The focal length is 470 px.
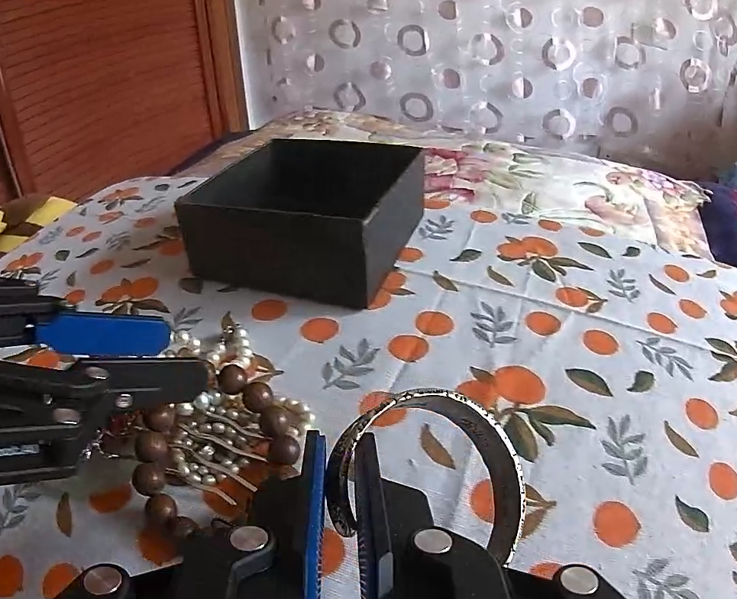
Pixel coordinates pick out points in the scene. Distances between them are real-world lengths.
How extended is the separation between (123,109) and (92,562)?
1135mm

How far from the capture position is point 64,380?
11.6cm

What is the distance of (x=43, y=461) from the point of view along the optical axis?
0.093 metres

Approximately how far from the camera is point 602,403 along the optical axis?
20.3cm

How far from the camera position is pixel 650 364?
8.71 inches

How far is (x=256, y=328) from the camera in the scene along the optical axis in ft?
0.842

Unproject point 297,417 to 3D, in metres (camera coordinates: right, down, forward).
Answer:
(-0.031, 0.051, 0.198)

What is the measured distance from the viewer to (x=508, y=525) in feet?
0.406

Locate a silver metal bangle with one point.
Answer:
(496,451)

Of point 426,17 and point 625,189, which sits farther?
point 426,17

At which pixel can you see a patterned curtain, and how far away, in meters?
(496, 8), 1.662 meters

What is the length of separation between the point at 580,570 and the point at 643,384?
0.180 m

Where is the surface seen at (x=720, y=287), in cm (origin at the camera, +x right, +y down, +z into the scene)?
(26.1, -1.4, 27.7)

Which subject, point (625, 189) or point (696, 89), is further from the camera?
point (696, 89)

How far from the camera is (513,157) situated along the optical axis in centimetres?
121.3

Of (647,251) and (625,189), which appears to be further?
(625,189)

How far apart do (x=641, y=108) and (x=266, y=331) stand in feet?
6.738

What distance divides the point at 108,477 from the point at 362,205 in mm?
258

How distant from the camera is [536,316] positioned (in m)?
0.256
